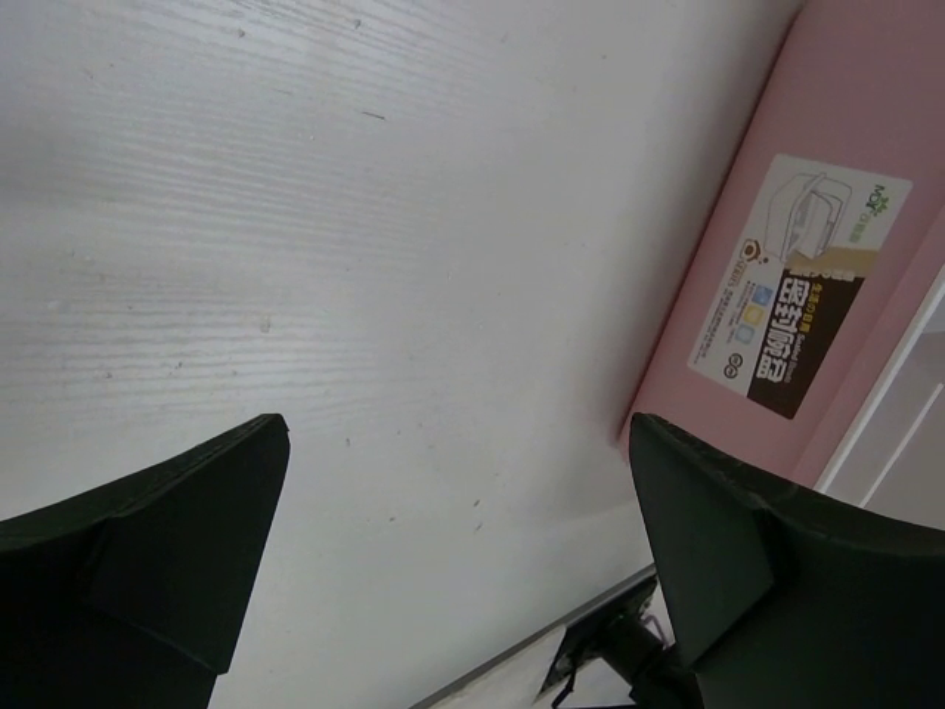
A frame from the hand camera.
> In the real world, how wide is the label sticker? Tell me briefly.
Probably around 7.8 cm.
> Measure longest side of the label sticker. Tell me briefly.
Roughly 14.7 cm.
